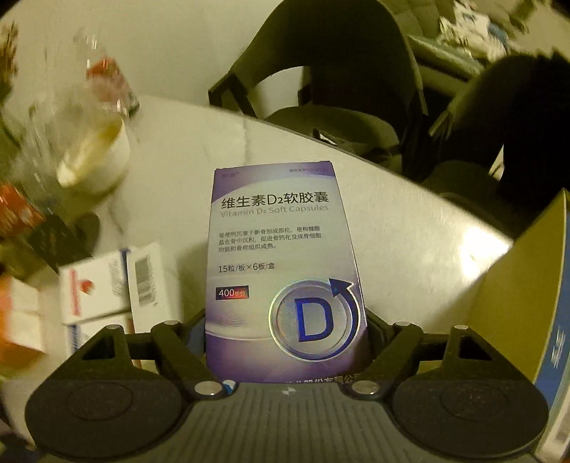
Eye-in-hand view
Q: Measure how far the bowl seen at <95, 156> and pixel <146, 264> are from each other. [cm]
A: 25
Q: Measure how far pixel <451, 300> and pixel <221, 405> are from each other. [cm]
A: 20
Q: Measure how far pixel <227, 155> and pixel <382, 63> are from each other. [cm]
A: 52
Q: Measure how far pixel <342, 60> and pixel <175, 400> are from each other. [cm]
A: 78
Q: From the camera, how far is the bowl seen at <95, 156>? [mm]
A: 297
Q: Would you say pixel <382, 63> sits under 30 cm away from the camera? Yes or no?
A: No
